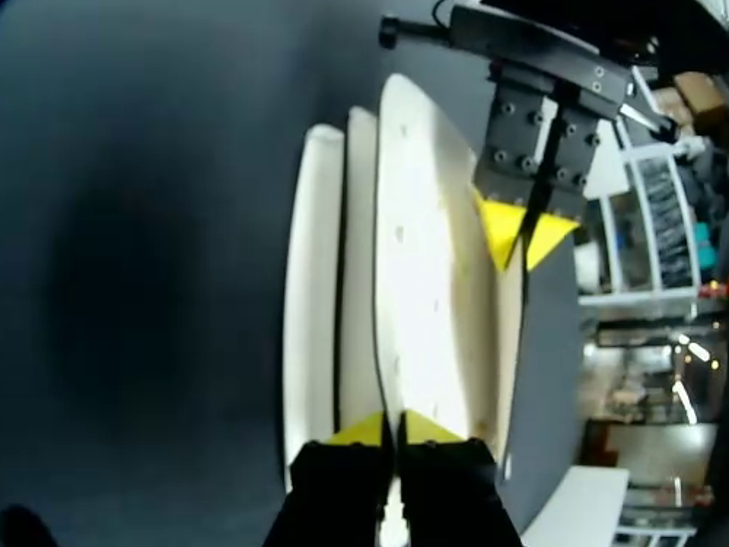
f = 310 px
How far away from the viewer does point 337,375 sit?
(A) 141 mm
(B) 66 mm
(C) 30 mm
A
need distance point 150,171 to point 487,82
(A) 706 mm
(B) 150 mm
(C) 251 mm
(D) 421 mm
D
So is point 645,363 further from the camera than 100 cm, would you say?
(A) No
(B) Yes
B
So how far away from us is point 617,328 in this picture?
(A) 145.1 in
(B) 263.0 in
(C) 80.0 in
C
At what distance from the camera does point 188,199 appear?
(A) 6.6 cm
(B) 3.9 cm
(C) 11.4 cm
C
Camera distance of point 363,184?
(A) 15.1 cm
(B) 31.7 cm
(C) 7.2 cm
A
